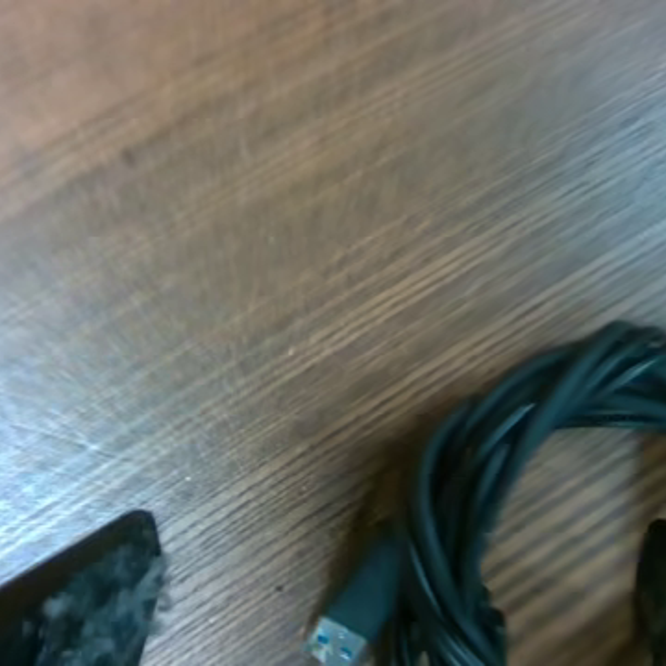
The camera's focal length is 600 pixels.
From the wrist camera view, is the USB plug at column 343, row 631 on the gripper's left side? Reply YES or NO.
YES.
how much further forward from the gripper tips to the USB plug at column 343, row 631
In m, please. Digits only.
0.02
